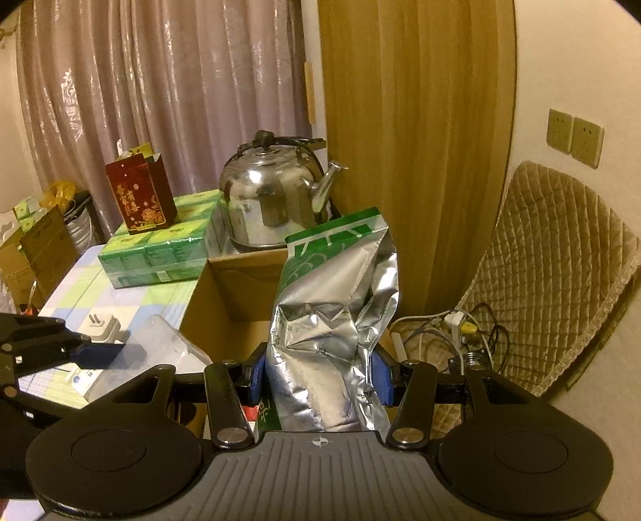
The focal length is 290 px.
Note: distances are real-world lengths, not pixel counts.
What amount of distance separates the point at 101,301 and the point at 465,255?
1008mm

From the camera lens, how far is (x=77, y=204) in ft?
4.01

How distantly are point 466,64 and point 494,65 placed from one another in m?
0.09

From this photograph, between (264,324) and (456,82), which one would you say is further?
(456,82)

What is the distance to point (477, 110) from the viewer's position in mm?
582

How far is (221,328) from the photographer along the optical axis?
16.49 inches

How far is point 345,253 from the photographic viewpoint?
140mm

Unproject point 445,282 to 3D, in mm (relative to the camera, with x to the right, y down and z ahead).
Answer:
(411, 11, 919)

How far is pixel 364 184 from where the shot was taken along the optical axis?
2.297 ft

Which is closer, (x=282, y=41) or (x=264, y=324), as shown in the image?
(x=264, y=324)

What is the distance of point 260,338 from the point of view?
44.7 cm

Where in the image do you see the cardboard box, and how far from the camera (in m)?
(232, 293), 0.433 m

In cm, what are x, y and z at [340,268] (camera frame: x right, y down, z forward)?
(1.0, -0.5, 13.7)

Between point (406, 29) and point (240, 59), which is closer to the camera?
point (406, 29)

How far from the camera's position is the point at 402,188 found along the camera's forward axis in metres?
0.71

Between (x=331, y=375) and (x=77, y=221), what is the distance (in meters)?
1.75

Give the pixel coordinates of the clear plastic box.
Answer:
(168, 341)

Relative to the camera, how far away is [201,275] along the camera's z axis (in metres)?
0.37

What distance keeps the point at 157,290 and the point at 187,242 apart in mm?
132
